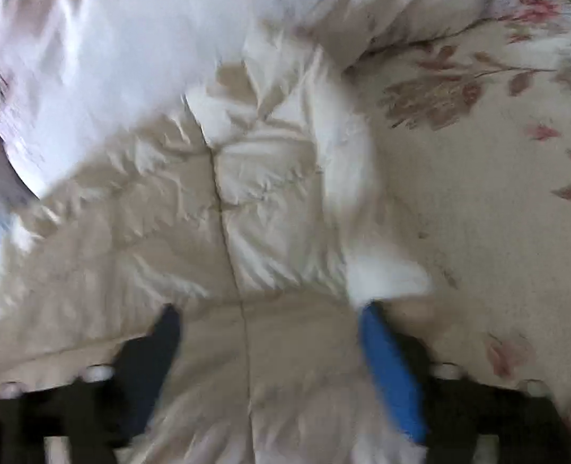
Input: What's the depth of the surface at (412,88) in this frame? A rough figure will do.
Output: 230 mm
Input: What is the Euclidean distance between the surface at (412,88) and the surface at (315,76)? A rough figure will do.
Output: 120 mm
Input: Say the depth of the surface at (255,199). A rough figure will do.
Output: 159 mm
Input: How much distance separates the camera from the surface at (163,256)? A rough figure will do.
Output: 158 mm
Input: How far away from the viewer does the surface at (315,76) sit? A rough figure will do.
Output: 154 mm
